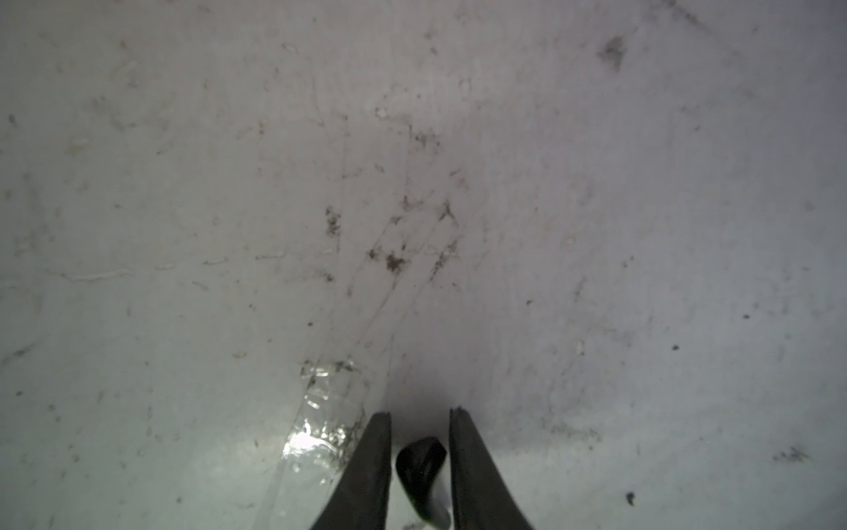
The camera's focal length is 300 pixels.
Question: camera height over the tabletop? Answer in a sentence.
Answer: The camera is 9.0 cm above the tabletop.

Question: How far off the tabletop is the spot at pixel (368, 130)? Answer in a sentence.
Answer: Measured up from the tabletop, the spot at pixel (368, 130) is at 0.0 cm.

